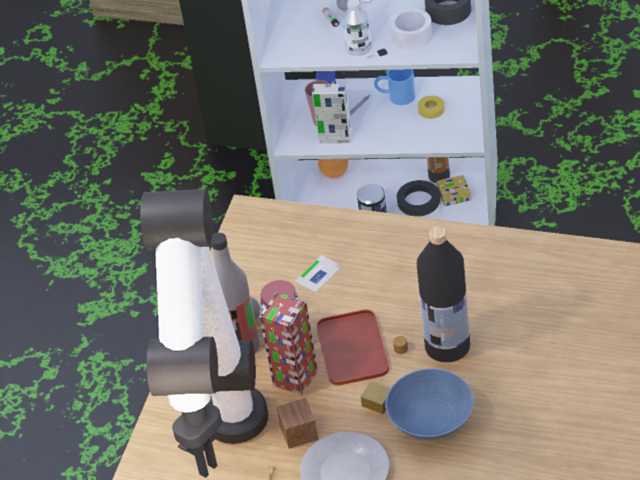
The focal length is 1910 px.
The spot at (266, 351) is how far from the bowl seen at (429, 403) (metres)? ~0.32 m
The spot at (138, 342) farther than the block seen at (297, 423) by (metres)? ~1.40 m
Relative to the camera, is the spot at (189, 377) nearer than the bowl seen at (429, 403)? Yes
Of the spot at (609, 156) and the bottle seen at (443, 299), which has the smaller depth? The bottle seen at (443, 299)
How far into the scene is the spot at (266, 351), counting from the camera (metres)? ~3.58 m
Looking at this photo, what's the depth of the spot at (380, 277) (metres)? ~3.82 m
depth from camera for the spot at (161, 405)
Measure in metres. ~3.65 m
